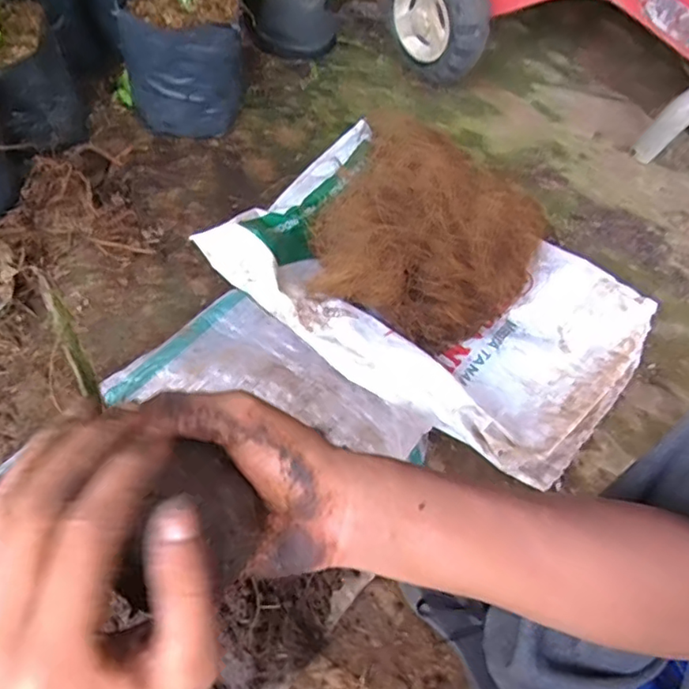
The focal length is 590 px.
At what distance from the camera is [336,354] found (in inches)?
26.02

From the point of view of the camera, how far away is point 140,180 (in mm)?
771

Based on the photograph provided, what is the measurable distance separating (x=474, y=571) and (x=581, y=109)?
0.86 m

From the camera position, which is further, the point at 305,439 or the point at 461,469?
the point at 461,469

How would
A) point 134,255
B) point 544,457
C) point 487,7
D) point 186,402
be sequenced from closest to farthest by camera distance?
point 186,402
point 544,457
point 134,255
point 487,7

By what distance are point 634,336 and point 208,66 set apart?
623mm

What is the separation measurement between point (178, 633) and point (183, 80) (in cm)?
69.8

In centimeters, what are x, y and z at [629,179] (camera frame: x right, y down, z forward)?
(41.9, -24.2, 86.3)

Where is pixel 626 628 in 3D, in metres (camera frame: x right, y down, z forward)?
(0.146, 0.147, 0.303)

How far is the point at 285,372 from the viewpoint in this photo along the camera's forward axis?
65.6cm

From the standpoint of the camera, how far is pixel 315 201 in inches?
28.57

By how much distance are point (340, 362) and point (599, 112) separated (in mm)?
608

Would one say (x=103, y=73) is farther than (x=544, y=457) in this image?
Yes

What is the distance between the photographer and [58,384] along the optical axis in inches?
24.78

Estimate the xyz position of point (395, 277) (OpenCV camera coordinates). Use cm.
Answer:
(5.2, -6.9, 60.3)

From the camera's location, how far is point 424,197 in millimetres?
611

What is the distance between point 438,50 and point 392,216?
386 mm

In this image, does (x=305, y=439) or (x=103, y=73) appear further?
(x=103, y=73)

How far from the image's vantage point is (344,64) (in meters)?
0.93

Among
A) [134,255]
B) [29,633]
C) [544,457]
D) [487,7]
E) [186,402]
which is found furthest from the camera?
[487,7]

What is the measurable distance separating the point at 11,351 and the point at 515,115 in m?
0.77

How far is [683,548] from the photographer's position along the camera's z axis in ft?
0.97

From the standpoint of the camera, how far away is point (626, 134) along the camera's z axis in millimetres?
892
